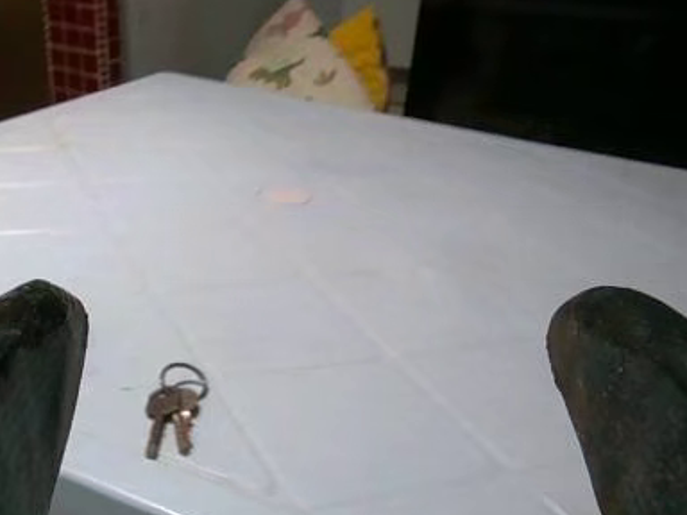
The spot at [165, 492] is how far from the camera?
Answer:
31.9 centimeters.
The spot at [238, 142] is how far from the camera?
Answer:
83.3 centimeters.
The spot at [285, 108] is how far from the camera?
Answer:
97.0 centimeters.
